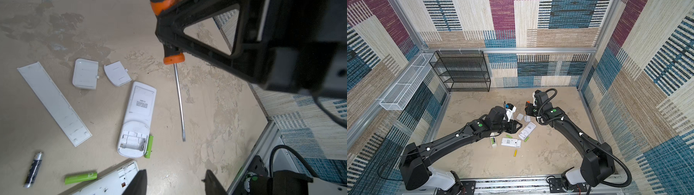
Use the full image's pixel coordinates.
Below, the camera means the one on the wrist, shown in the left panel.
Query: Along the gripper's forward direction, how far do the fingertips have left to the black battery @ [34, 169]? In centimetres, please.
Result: Approximately 6.7 cm.
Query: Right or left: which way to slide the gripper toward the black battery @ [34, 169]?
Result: Should be left.
